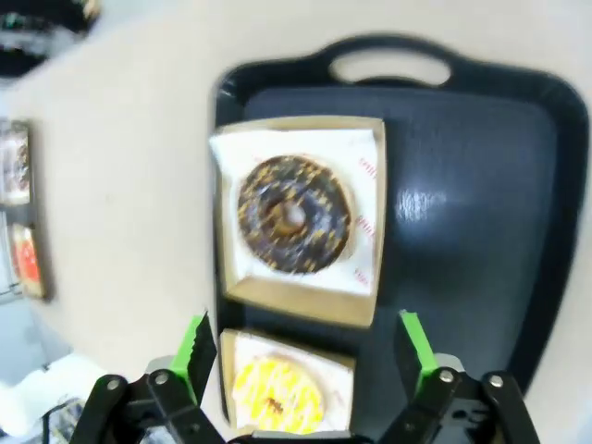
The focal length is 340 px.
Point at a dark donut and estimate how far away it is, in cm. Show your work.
Pixel: (287, 180)
Edges: (294, 156), (294, 272)
Span in pixels = 272 − 156 = 116 px
True span ≈ 8.4 cm
Distance from the camera = focal length × true span / span in pixels = 340 × 8.4 / 116 = 24.6 cm
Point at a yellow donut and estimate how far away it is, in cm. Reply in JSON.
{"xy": [280, 398], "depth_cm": 28.2}
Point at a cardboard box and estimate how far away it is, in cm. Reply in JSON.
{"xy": [338, 307], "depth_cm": 24.7}
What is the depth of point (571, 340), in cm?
19.6
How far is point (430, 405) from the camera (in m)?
0.082
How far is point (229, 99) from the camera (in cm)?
26.7
